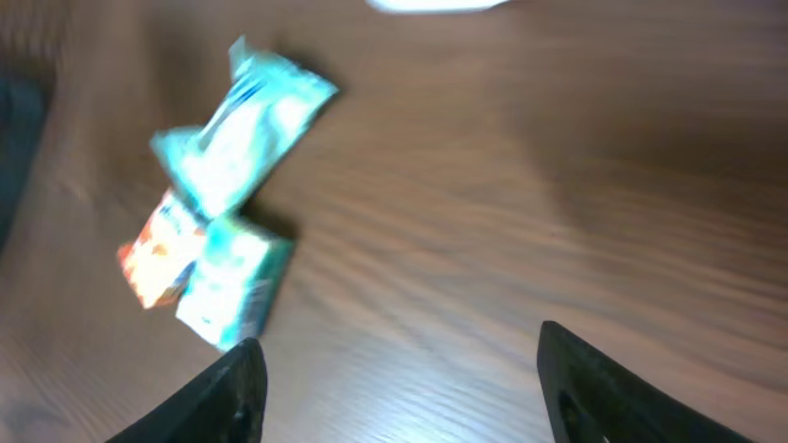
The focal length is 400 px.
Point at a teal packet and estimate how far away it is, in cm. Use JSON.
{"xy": [241, 263], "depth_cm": 24.2}
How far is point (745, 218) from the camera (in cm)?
17.1
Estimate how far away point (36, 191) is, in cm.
40.7
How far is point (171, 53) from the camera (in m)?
0.35
